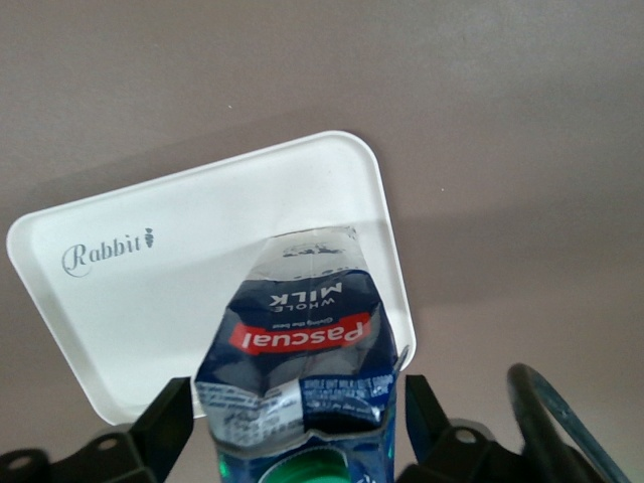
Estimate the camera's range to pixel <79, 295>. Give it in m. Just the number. 0.332
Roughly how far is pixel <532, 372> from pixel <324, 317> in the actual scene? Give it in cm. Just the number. 26.6
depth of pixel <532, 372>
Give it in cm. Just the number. 33.9
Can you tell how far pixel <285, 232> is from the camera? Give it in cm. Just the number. 30.9
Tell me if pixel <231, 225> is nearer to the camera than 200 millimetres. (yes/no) no
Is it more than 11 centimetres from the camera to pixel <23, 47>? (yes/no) yes
